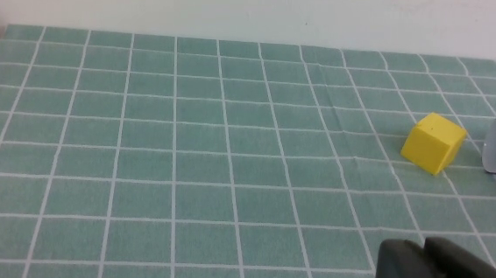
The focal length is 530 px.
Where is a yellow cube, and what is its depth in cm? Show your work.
Pixel: (435, 141)
Edge pixels: (420, 166), (446, 119)
Size in pixels = √((446 − 420)² + (166 − 119)²) = 54 px
True size ≈ 4.7 cm
Depth = focal length × true size ÷ size in pixels = 530 × 4.7 ÷ 54 = 46.1 cm
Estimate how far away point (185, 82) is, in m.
0.546
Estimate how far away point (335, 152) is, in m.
0.484
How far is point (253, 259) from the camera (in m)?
0.380
